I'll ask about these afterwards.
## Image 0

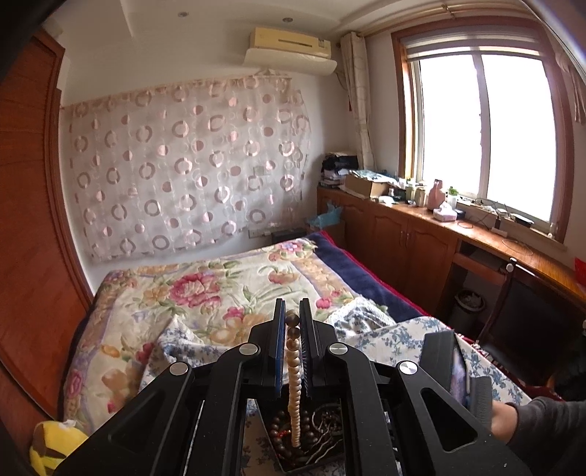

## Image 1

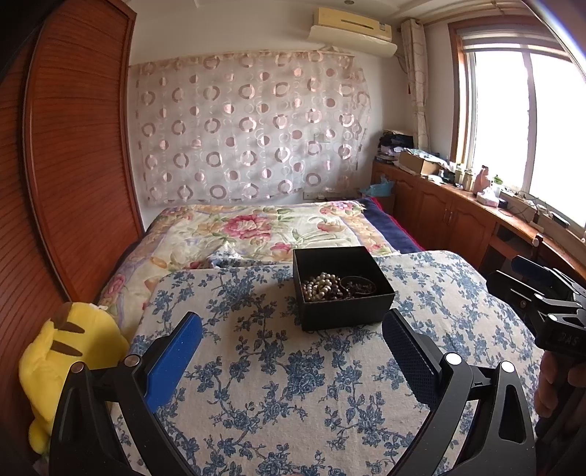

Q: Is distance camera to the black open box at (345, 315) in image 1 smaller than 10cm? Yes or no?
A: No
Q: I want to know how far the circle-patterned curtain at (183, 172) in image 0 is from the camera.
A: 166cm
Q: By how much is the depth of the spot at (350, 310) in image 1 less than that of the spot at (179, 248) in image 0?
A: 158cm
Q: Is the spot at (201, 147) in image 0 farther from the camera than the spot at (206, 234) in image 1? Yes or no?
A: Yes
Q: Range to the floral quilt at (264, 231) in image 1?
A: 118cm
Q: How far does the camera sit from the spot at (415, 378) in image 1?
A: 7cm
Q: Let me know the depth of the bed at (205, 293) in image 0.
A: 102cm
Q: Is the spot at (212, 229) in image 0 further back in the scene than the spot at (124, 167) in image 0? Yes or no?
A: Yes
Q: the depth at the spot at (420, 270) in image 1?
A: 41cm
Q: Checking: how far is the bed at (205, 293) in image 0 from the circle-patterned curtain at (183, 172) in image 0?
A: 118cm
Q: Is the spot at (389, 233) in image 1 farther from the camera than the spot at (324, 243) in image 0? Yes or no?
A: No
